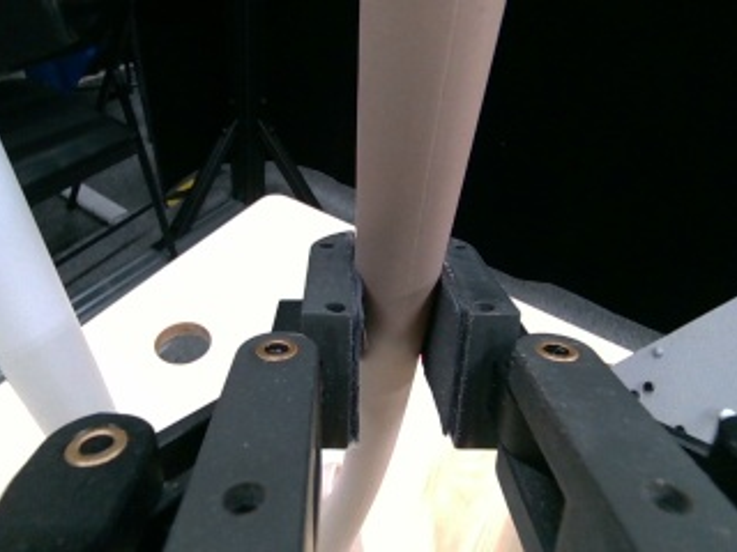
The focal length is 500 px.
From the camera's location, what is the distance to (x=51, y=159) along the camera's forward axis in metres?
1.002

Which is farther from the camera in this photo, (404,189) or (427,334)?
(427,334)

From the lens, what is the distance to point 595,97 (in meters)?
1.057

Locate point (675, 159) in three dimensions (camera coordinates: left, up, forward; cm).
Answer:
(-64.5, 24.4, 106.1)

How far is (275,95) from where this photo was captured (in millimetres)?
1501

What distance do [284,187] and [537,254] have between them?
0.869 meters

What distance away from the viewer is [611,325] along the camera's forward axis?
52.88 inches

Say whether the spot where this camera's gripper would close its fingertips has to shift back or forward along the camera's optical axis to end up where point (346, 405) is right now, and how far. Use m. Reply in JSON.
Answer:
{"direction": "back", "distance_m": 0.026}

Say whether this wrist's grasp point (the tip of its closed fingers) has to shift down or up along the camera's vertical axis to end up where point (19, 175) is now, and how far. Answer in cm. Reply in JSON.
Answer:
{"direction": "up", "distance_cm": 19.8}

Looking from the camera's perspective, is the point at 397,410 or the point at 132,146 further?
the point at 132,146

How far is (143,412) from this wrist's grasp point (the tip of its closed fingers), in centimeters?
35.5

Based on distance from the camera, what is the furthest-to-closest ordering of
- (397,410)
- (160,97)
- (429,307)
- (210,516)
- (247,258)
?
(160,97), (247,258), (397,410), (429,307), (210,516)

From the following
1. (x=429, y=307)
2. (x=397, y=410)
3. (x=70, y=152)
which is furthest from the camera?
(x=70, y=152)

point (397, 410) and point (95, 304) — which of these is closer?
point (397, 410)

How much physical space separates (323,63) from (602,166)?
75.5 cm

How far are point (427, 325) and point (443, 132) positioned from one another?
0.141 feet

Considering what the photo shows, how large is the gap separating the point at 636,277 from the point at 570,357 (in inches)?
52.58

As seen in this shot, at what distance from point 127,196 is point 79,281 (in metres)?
0.411

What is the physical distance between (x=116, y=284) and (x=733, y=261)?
1.544m

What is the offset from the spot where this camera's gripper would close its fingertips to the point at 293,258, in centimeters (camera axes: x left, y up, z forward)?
(9.0, 2.1, 44.6)

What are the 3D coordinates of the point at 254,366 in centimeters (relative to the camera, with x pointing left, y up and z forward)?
(1.6, -1.3, 7.0)

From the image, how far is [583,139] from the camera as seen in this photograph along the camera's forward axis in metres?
1.114

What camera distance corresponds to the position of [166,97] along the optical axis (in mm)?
1505

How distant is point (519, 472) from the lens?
0.074 meters

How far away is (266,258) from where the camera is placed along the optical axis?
551 millimetres

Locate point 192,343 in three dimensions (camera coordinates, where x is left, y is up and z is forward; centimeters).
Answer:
(17.0, -6.6, 47.7)

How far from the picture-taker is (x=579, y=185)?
1.176 meters
